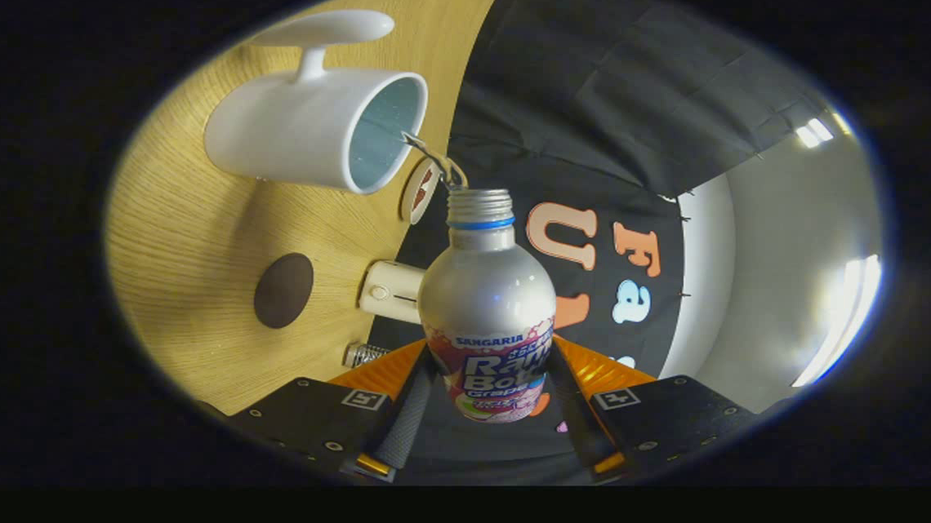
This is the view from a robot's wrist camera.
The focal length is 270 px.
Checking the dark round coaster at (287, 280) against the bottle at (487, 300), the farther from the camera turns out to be the dark round coaster.
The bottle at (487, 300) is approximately 6 centimetres in width.
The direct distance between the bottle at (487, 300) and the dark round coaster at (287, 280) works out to 25 centimetres.
